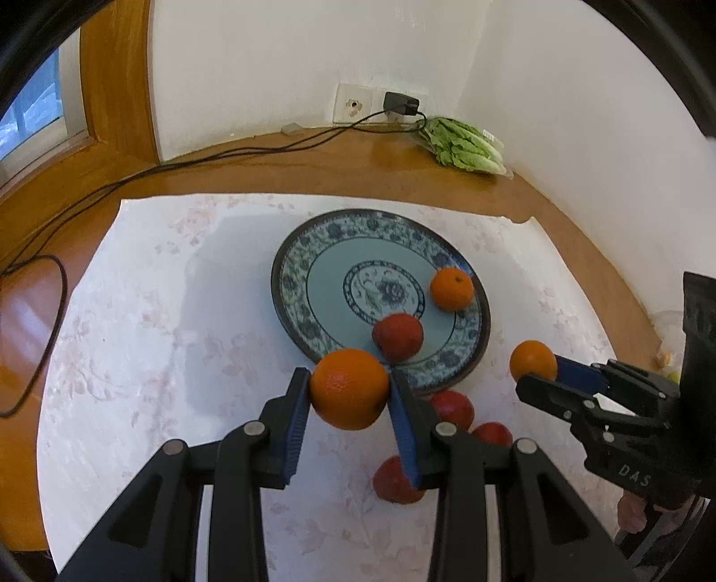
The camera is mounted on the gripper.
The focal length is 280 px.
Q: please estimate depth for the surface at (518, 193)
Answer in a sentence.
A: The depth is 46 centimetres.
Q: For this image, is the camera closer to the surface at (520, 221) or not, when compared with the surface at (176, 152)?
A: Nope
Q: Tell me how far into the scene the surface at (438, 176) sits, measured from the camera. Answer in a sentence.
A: The surface at (438, 176) sits about 40 centimetres away.
